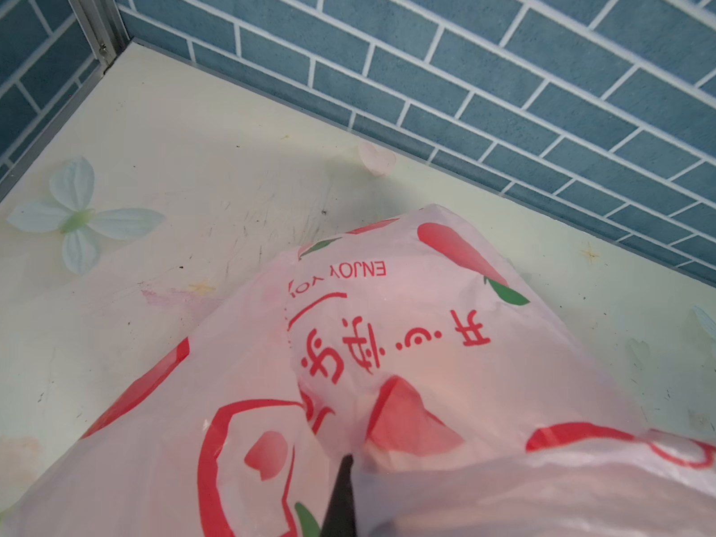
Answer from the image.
Compare the depth of the spot at <338, 458> and the spot at <613, 316>. Which is farther? The spot at <613, 316>
Tell me how far into the scene the spot at <633, 331> sits, measured from the camera. Roughly is fine. 42 cm
Estimate the camera's range to the spot at <255, 73>. Roughly is fine. 42 cm
Give the depth of the spot at <110, 300> relative to the camera. Roughly is fine. 26 cm
What is the distance between the camera and the spot at <668, 223>? Roughly is fine. 45 cm
What depth would a depth sensor at the camera report for the spot at <413, 159>? Roughly is fine. 42 cm
Estimate, in the real 3D scene, the distance from the spot at <633, 331> to the spot at <338, 458>. Roughly is fine. 49 cm
